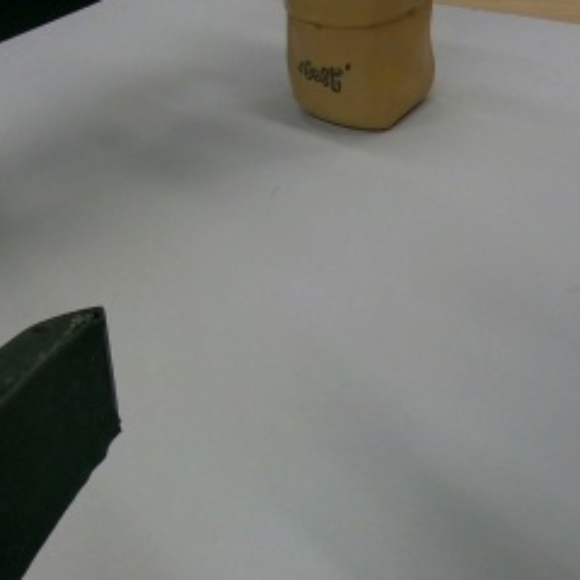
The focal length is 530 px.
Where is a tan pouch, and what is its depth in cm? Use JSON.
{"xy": [358, 54], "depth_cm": 26.4}
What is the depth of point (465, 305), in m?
0.198
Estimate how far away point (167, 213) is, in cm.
27.2
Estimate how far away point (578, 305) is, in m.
0.190
